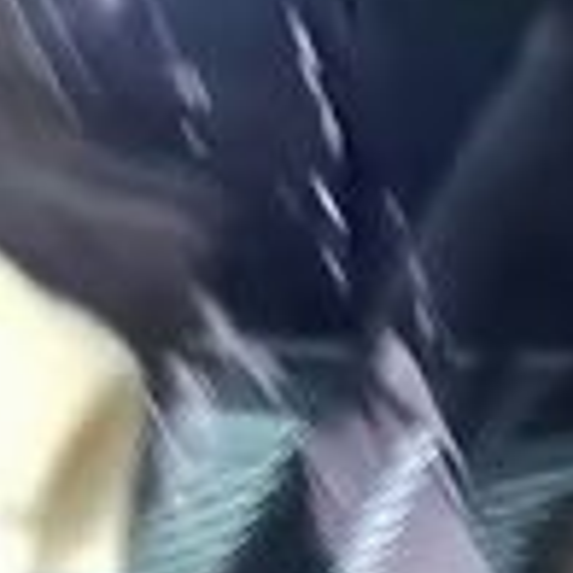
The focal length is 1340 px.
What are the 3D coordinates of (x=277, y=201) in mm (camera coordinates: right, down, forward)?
(-1, -10, 169)

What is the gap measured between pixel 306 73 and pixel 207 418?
0.06 meters

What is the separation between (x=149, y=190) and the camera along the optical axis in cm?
17.5

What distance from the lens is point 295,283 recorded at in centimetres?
17.5

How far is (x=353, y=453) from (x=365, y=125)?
0.05 metres

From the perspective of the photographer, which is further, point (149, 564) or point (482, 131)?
point (149, 564)

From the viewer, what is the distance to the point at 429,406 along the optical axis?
0.18 metres

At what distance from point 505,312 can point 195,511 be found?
6.5 cm

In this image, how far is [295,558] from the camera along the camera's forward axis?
20.4 centimetres

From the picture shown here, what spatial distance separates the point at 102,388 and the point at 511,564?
0.212 ft

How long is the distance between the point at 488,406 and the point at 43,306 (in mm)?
57

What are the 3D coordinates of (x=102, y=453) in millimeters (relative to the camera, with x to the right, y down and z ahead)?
(-23, 21, 170)

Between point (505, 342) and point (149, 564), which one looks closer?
point (505, 342)

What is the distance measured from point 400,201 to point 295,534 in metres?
0.06

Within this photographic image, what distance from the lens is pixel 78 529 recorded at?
0.581 feet

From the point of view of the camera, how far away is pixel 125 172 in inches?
6.89

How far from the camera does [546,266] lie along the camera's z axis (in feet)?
0.52

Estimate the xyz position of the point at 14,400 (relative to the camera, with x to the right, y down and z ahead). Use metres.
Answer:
(-0.033, 0.013, 0.160)

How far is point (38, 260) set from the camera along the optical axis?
18.9 cm

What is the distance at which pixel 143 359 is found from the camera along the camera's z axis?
7.57 inches
